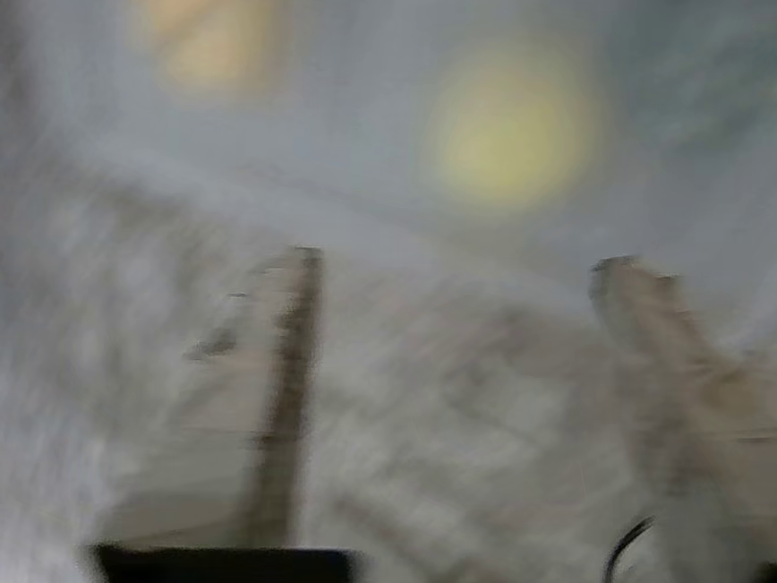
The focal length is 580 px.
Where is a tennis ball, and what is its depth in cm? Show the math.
Pixel: (510, 129)
Endpoints: (499, 211), (533, 41)
Size in the image = sqrt((533 - 499)^2 + (211 - 41)^2) = 173 px
Real size: about 7.6 cm
Distance from the camera = focal length * real size / size in the image = 580 * 7.6 / 173 = 25.5 cm
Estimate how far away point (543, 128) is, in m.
0.26
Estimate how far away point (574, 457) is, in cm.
35.6
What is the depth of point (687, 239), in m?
0.27
